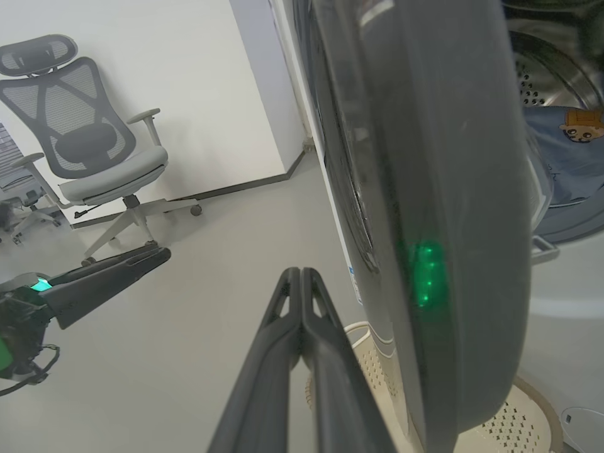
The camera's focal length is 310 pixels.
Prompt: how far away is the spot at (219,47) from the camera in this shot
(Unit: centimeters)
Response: 135.1 cm

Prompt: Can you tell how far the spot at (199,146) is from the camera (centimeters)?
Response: 167.3 cm

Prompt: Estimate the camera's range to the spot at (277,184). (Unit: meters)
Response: 1.712 m

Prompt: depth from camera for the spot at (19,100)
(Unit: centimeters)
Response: 135.2 cm

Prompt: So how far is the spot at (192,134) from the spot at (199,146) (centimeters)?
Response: 6.8 cm

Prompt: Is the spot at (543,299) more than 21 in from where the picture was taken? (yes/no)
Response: no

